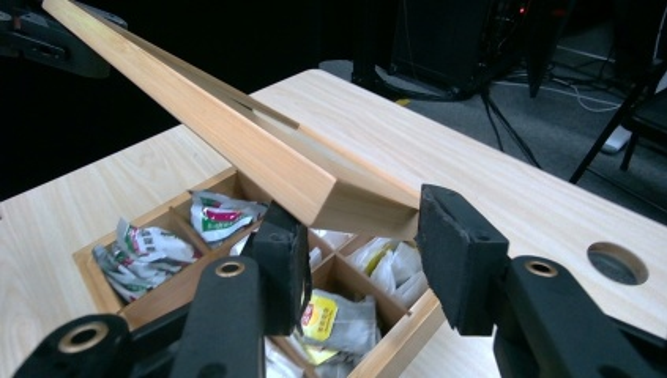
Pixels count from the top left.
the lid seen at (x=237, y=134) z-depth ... 8.9 centimeters
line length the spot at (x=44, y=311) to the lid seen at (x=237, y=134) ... 35.7 centimeters
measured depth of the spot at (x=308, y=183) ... 7.7 centimeters
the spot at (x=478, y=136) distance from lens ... 151.9 centimeters
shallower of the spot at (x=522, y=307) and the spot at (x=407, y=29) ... the spot at (x=522, y=307)
